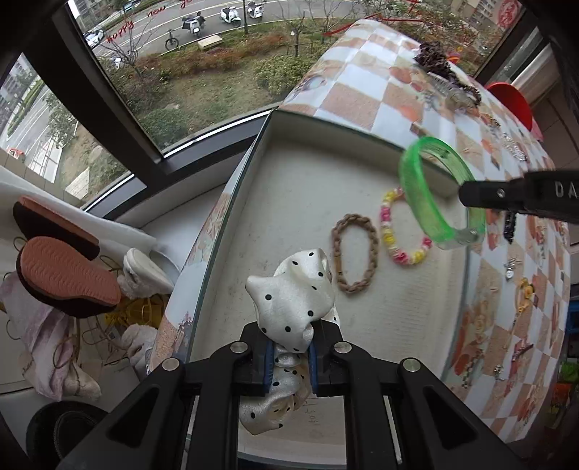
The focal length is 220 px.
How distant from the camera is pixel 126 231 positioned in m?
0.546

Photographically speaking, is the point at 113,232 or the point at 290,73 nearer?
the point at 113,232

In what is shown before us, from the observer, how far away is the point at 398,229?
0.633ft

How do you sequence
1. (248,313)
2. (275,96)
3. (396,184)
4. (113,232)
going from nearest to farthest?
(248,313)
(396,184)
(113,232)
(275,96)

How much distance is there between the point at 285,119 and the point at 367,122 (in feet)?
0.351

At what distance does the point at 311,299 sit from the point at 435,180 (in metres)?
0.196

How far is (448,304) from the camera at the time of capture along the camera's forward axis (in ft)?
0.563

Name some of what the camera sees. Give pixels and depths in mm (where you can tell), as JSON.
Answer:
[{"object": "pink-and-yellow bead bracelet", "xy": [398, 231]}, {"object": "white polka-dot scrunchie", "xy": [293, 293], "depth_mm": 92}, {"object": "shallow white box", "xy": [290, 174], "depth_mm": 196}, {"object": "brown braided hair tie", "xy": [355, 253]}]

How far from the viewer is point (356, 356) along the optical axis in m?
0.071

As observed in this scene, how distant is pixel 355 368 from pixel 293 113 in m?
0.190

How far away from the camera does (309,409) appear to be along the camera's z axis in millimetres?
157

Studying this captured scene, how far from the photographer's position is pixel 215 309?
0.169 metres

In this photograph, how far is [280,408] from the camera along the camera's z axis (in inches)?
2.98

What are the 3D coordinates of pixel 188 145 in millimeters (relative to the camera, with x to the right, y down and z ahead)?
(-341, -336, 623)

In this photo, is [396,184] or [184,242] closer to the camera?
[396,184]

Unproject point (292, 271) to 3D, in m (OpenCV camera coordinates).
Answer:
(0.000, 0.011, 0.103)

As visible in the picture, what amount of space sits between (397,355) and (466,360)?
0.112m

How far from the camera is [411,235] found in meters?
0.193
